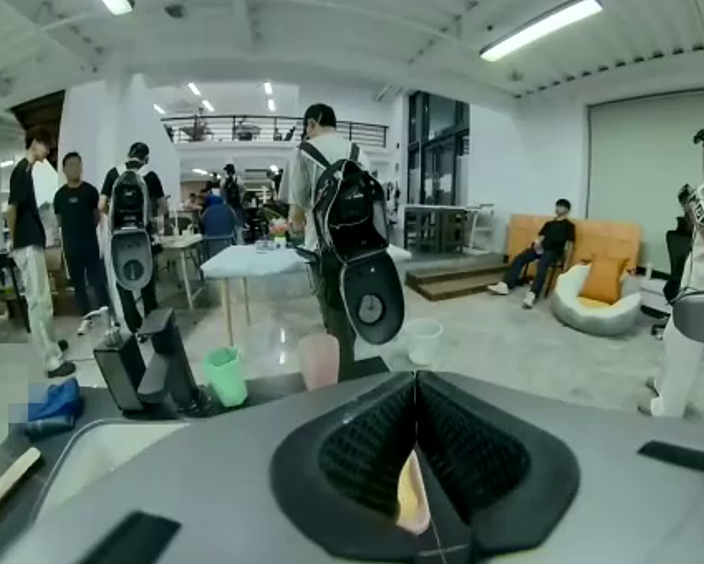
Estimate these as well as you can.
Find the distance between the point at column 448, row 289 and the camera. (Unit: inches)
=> Around 117.9 in.
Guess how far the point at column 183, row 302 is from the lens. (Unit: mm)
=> That's 2883 mm.
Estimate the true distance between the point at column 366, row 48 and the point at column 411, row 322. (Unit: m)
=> About 3.119 m.
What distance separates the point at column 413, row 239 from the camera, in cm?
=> Approximately 456.3 cm.
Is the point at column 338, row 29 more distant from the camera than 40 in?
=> Yep.
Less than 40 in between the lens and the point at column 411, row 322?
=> Nope.
